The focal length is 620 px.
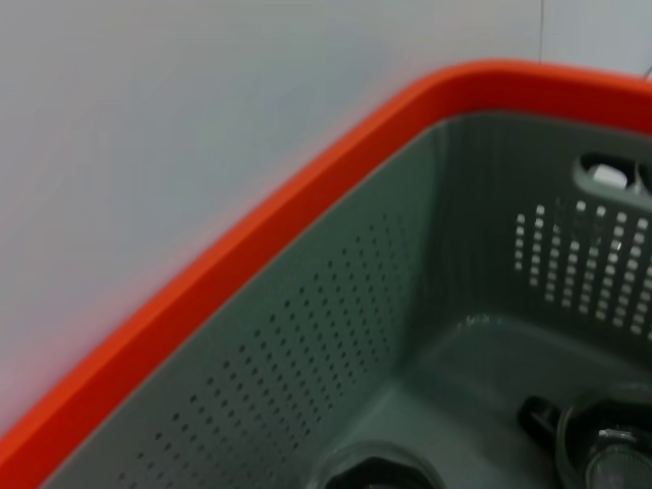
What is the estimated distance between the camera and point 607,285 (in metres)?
0.345

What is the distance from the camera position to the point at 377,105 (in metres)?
0.297

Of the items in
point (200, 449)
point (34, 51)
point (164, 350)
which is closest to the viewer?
point (34, 51)

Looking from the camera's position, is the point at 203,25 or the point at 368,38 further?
the point at 368,38

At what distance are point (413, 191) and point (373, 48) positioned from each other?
0.261 feet

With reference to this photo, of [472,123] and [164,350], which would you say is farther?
[472,123]

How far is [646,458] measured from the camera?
337 millimetres

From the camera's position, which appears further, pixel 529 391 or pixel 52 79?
pixel 529 391

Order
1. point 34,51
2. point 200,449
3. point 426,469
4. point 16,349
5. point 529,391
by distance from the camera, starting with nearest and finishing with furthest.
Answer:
point 34,51 → point 16,349 → point 200,449 → point 426,469 → point 529,391

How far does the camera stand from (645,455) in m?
0.337

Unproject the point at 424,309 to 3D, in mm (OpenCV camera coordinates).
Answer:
(67, 39, 394)

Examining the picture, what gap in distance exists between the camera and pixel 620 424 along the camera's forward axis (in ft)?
1.116

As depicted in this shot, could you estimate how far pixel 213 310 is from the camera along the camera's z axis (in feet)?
0.843

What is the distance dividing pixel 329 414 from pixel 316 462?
3.4 centimetres

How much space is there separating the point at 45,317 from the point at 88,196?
45mm

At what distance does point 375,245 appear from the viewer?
324 mm

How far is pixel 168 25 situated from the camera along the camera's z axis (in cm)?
20.6

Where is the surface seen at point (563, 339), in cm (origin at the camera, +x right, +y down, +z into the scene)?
(15.5, 5.8, 39.7)

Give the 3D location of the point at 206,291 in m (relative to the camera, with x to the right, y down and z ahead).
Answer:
(-0.045, 0.017, 0.250)

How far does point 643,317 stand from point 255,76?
0.822ft

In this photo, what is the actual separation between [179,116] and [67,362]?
0.099 metres

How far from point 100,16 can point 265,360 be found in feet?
0.552

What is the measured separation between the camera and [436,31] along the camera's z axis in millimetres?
311
